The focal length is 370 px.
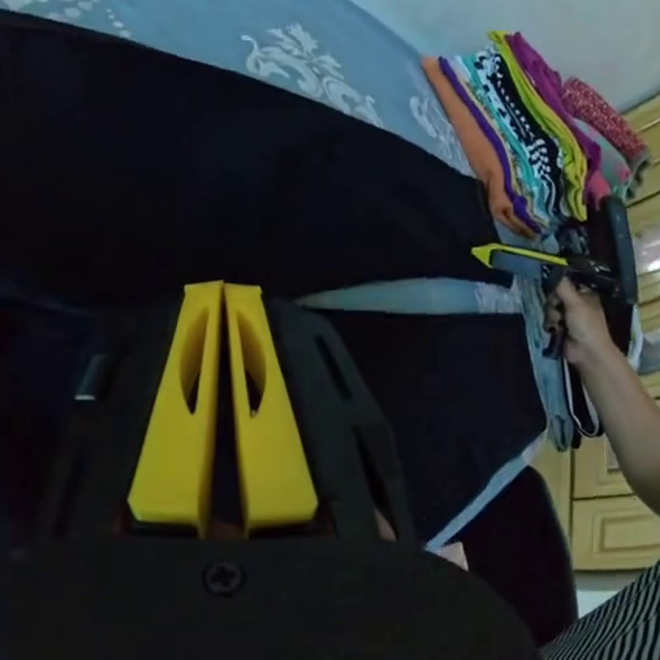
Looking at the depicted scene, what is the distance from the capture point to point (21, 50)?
5.87 inches

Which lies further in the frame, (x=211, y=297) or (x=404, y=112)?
(x=404, y=112)

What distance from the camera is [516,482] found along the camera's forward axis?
1.971 ft

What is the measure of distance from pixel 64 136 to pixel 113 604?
261 mm

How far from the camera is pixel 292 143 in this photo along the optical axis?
332 millimetres

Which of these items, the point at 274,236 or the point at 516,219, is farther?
the point at 516,219

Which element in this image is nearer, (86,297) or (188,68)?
(86,297)

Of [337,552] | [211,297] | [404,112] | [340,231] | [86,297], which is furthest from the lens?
[404,112]

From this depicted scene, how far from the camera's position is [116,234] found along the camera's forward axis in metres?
0.198

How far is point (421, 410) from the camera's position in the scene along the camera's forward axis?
0.388 metres

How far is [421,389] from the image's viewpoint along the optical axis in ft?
1.295

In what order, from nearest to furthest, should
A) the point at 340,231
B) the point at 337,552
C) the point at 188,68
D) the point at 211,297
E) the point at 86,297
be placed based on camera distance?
the point at 337,552
the point at 211,297
the point at 86,297
the point at 188,68
the point at 340,231

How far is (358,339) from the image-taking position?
34.4cm

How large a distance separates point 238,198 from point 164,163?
0.220ft

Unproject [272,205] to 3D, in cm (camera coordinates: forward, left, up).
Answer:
(30.1, 4.6, 10.7)

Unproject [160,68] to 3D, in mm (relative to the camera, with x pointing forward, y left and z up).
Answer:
(238, 131, 225)

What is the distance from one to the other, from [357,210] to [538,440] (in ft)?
1.921

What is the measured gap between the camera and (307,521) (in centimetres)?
6.6

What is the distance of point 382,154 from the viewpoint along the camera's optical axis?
0.448 metres

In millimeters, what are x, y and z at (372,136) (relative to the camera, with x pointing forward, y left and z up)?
(444, -67, 248)

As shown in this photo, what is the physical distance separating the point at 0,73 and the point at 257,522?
1.005ft

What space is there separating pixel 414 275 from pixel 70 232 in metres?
0.370

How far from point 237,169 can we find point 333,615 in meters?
0.301
